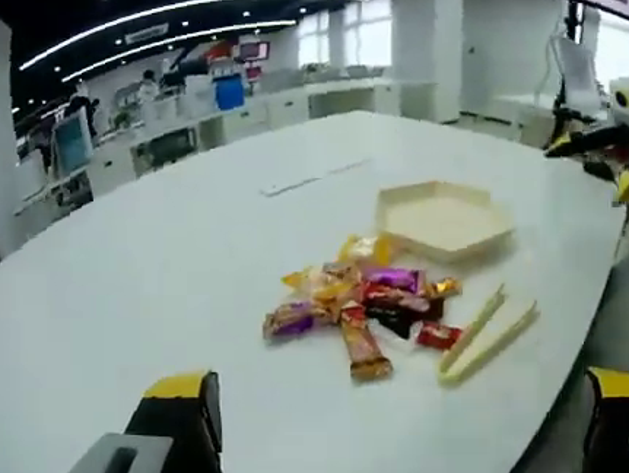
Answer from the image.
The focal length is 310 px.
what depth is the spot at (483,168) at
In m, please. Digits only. 0.724
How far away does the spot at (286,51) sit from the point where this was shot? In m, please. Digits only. 6.366
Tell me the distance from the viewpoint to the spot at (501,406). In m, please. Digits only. 0.194
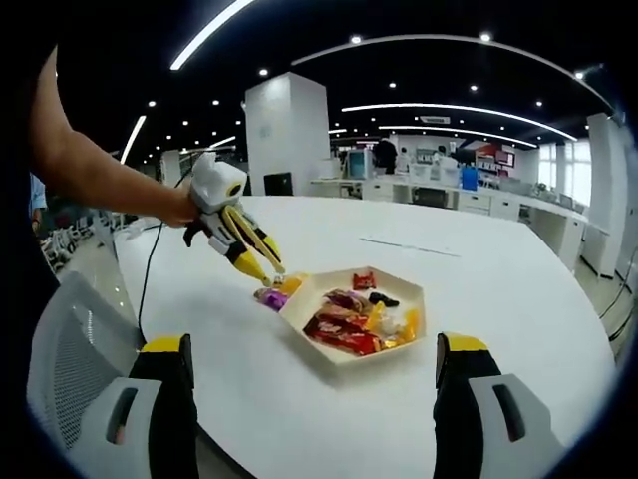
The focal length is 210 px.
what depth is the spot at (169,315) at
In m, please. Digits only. 0.307
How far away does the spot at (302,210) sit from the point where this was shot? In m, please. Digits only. 1.059
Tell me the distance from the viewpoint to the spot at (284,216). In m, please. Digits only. 0.956
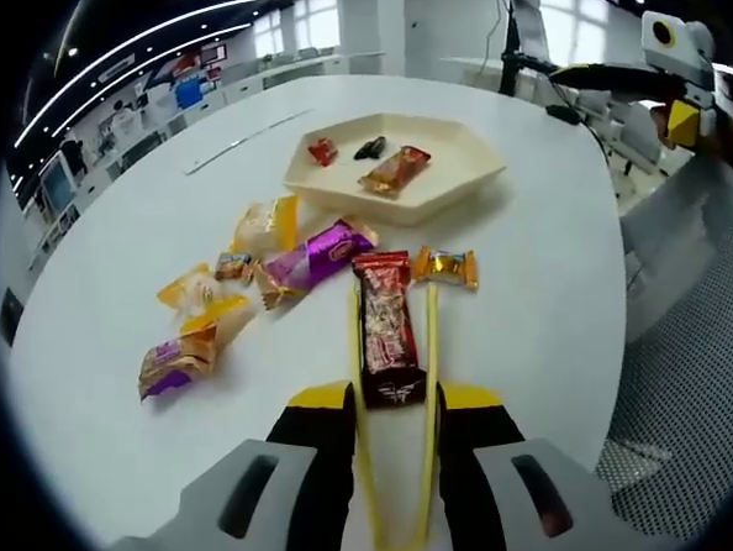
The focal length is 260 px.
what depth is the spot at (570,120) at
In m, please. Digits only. 0.406
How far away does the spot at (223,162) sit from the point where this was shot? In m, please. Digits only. 0.344
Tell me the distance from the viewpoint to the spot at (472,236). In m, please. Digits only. 0.187
